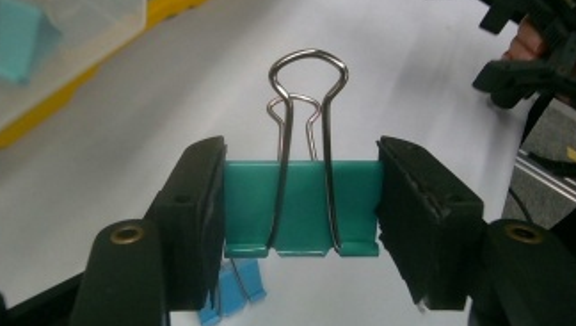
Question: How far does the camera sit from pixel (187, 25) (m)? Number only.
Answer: 0.32

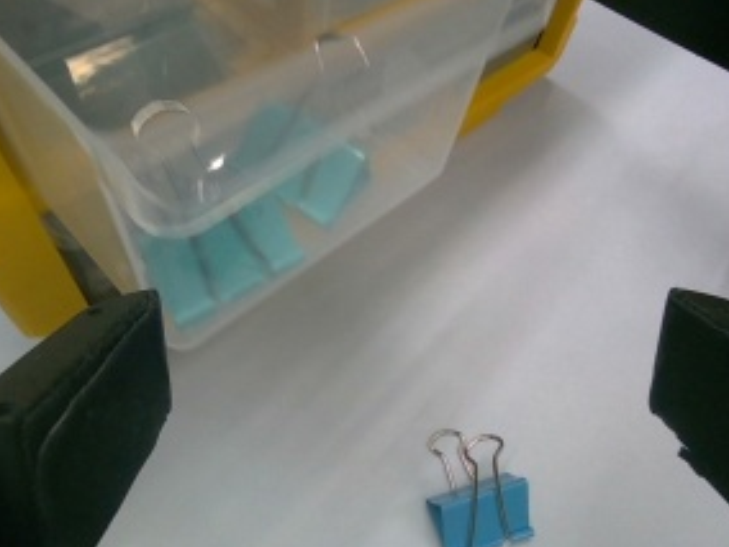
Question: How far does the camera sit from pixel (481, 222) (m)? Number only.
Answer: 0.35

